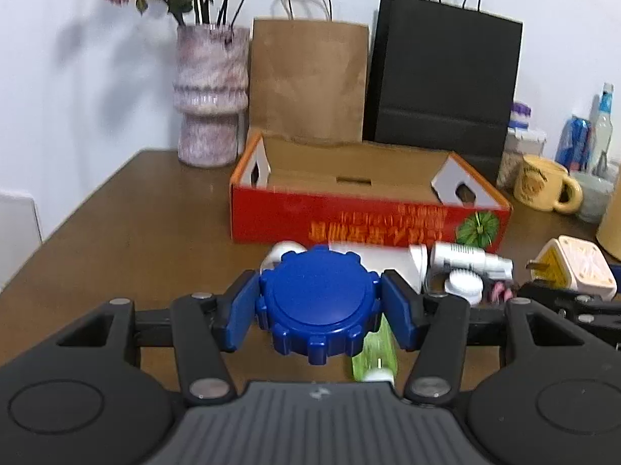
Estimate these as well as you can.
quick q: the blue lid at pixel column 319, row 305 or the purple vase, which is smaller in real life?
The blue lid.
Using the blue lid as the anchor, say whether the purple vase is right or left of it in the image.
Left.
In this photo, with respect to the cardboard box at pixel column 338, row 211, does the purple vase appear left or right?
Left.
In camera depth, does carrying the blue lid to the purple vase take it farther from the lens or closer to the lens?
Farther.
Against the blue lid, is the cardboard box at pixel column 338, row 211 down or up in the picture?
Up.
